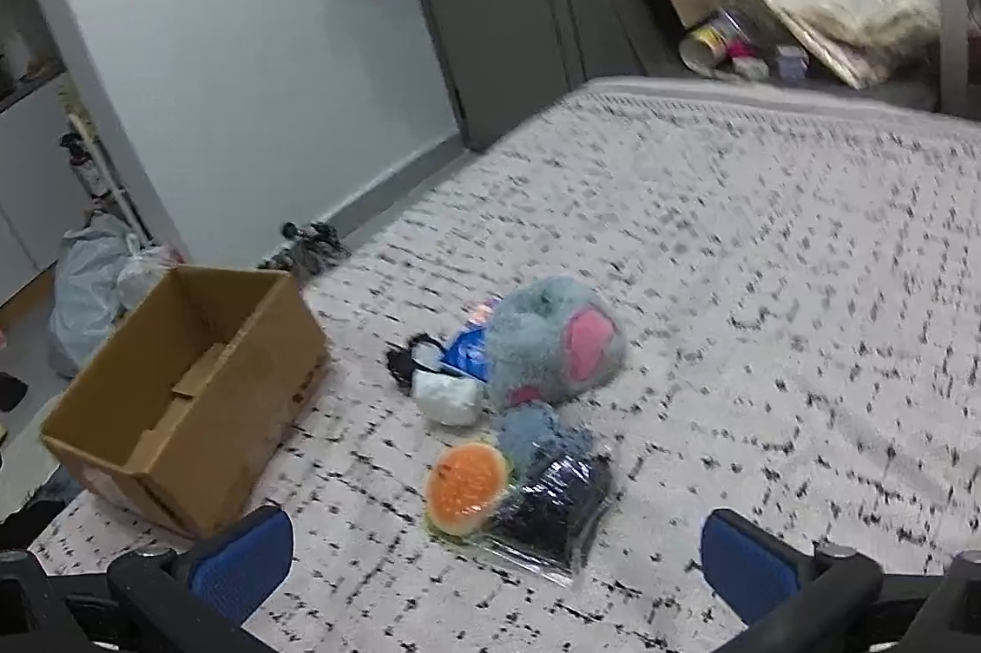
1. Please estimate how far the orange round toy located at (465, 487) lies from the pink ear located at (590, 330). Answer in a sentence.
In the real scene, the orange round toy located at (465, 487) and the pink ear located at (590, 330) are separated by 13.1 cm, point to point.
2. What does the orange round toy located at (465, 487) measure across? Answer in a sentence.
The estimated width of the orange round toy located at (465, 487) is 4.6 cm.
